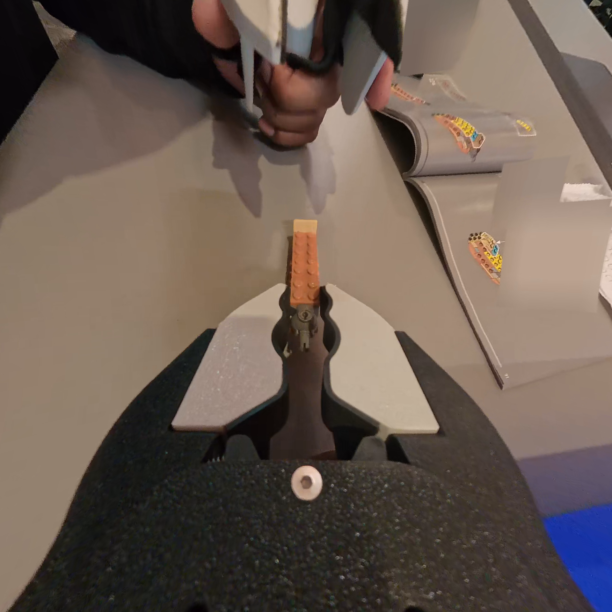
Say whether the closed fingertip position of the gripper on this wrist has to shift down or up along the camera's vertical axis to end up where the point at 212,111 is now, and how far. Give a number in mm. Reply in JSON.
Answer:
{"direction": "up", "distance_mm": 167}

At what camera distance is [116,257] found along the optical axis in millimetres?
169

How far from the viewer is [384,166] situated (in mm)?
243

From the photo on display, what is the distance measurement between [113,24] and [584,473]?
48.9 centimetres

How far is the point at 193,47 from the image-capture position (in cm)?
21.3

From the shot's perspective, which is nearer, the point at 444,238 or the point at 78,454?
the point at 78,454

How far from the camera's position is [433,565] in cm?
4.0

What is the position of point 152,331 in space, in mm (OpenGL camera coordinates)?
(-94, -15, -156)

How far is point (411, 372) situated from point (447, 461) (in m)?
0.026

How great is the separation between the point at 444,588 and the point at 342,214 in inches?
8.33

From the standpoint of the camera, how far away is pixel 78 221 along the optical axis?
174 millimetres

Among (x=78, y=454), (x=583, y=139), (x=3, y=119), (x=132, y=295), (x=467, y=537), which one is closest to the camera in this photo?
(x=467, y=537)

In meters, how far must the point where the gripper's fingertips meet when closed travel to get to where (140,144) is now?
0.190

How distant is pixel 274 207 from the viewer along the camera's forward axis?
0.672ft

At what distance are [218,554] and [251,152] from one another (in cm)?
25.3

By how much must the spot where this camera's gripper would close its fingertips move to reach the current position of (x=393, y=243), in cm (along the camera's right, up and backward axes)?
(7.2, 4.2, -6.7)

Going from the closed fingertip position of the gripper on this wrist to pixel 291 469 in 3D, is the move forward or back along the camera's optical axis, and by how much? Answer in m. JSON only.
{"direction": "back", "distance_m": 0.093}

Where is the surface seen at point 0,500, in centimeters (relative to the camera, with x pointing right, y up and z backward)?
(-14.0, -9.0, -11.8)

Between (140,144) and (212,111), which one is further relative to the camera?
(212,111)

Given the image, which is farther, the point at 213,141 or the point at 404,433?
the point at 213,141

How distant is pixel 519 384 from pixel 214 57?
33.9cm

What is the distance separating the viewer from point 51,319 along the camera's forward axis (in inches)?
5.88

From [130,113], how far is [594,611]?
0.335 meters

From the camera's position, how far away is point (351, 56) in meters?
0.142

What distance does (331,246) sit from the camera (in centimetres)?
20.0

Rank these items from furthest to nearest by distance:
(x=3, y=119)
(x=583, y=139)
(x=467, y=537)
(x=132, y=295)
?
(x=583, y=139) > (x=3, y=119) > (x=132, y=295) > (x=467, y=537)

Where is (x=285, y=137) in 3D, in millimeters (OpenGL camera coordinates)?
(-17, 136, -207)
